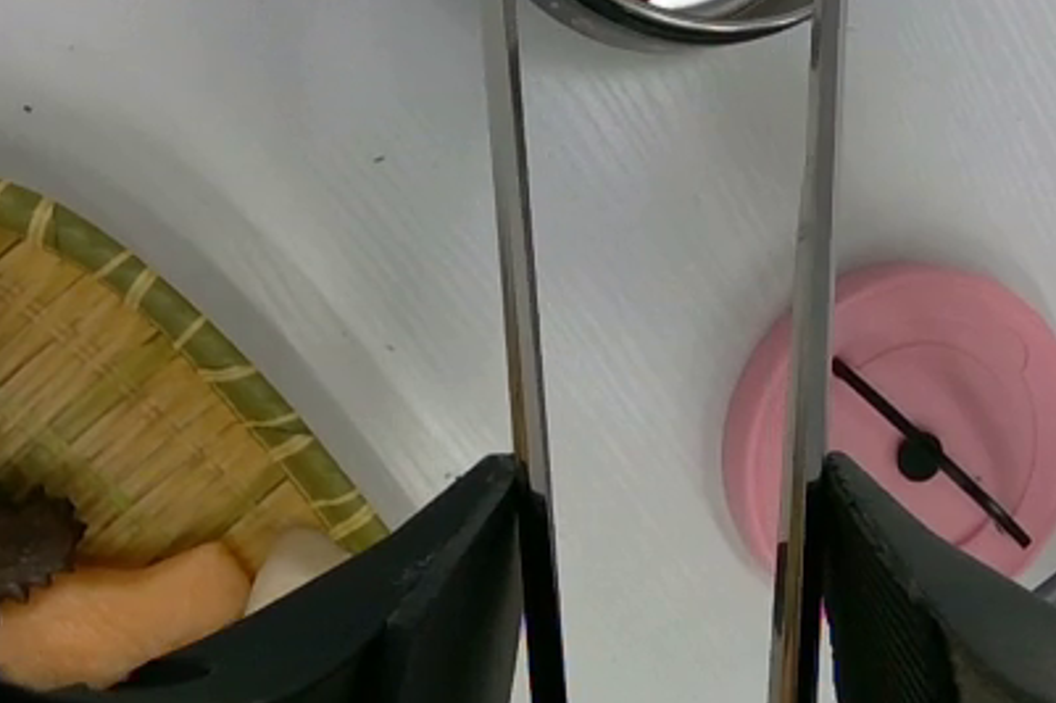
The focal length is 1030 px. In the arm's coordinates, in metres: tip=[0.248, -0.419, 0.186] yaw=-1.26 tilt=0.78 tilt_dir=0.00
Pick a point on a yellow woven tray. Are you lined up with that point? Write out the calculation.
Yellow woven tray: pixel (109, 398)
Where the gripper would land, going straight down: (512, 339)
Offset right in the picture: about -0.109 m
Offset up in the picture: about -0.009 m
Picture right, in the arm's axes = (cos(yaw), sin(yaw)) = (cos(-1.26), sin(-1.26)) = (0.306, -0.952)
Picture up, in the arm's axes = (-sin(yaw), cos(yaw)) = (0.952, 0.306)
Move = offset right * picture right + offset up * picture up = -0.109 * (0.306, -0.952) + (-0.009) * (0.952, 0.306) = (-0.042, 0.101) m
New position = tip + move = (0.248, -0.419) + (-0.042, 0.101) = (0.206, -0.318) m
Length of the move = sqrt((-0.042)^2 + 0.101^2) = 0.109 m
Lined up (within 0.02 m)? 0.109 >= 0.02, so no
